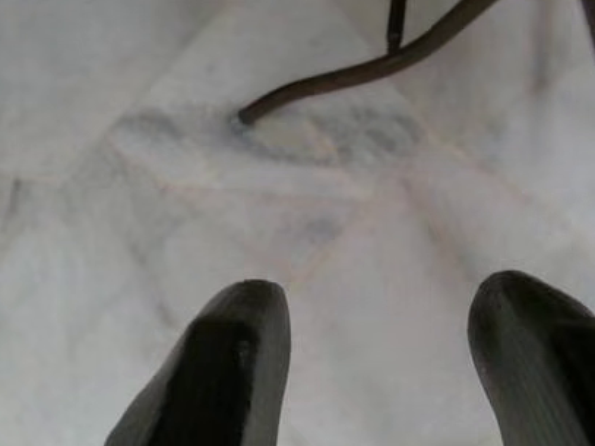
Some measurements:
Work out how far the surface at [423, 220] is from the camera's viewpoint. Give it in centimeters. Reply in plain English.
The surface at [423, 220] lies at roughly 70.3cm from the camera.
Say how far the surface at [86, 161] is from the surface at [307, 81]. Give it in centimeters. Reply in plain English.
The real-world distance between the surface at [86, 161] and the surface at [307, 81] is approximately 32.8cm.
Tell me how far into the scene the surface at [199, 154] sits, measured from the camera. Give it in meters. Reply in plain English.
The surface at [199, 154] lies at roughly 0.778m from the camera.
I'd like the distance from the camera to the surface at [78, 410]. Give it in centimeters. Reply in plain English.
Measured from the camera, the surface at [78, 410] is 70.7cm away.
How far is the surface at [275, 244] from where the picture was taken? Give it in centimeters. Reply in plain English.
The depth of the surface at [275, 244] is 72.2cm.
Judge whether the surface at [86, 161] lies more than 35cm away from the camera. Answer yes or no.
Yes.
